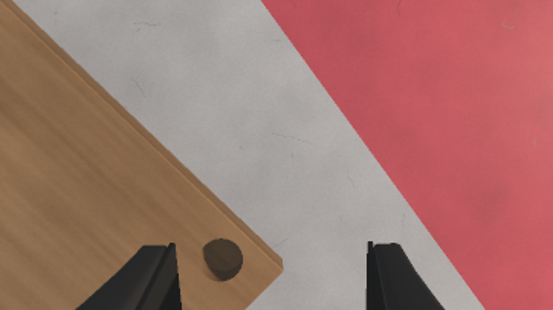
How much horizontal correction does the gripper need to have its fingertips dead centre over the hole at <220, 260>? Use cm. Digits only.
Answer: 3.3
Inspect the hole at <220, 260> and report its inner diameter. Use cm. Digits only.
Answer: 1.7
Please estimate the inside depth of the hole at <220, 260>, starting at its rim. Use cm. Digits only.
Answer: 1.3
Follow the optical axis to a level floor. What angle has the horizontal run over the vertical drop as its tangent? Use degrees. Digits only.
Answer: 6
